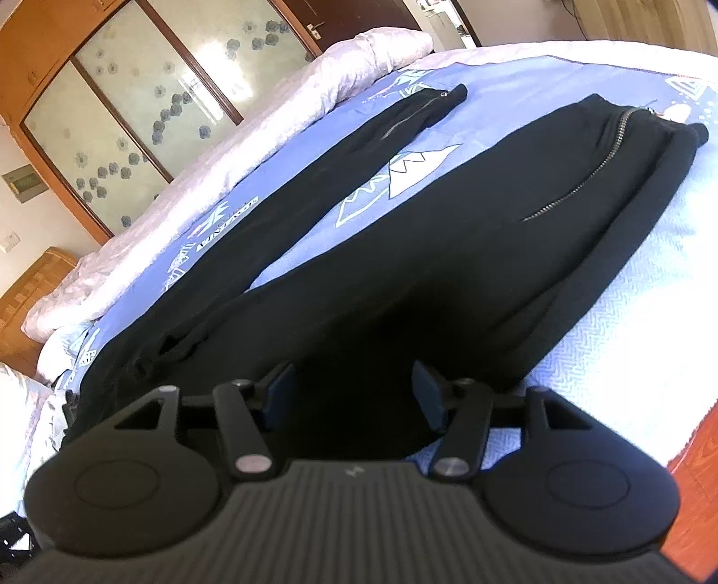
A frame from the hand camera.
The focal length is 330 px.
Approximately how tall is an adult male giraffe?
An adult male giraffe is typically about five to six metres tall.

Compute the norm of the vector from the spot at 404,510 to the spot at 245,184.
92.4 centimeters

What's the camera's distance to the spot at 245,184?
86.1 centimeters

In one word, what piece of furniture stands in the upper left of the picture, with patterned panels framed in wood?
Wardrobe

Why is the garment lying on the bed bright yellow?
It is black, not yellow.

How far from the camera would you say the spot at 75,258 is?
160.0 centimeters

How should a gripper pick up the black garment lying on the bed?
It should pinch a fold of the fabric away from the zipper and lift slowly so that the garment does not snag.

